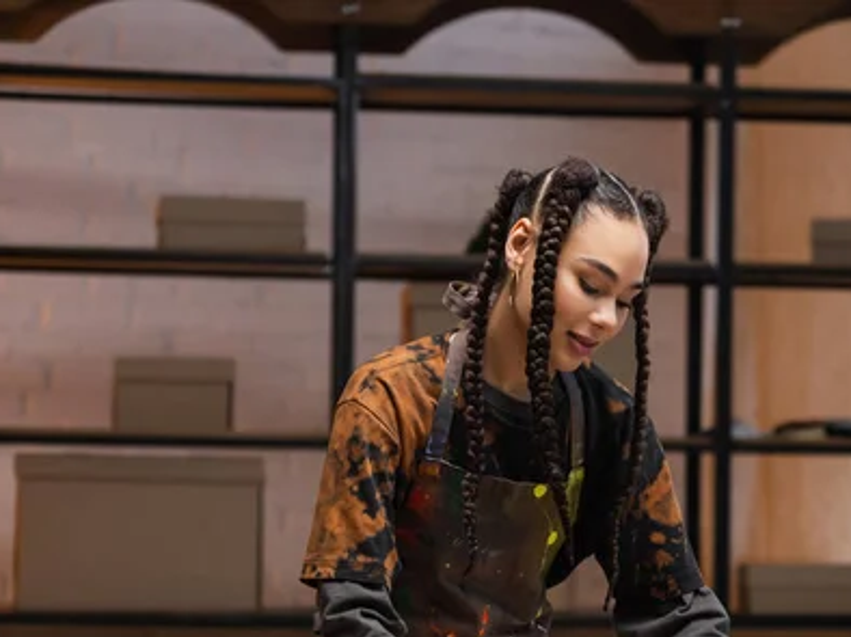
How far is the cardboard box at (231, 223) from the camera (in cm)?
432.4
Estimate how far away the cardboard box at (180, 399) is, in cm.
432.4
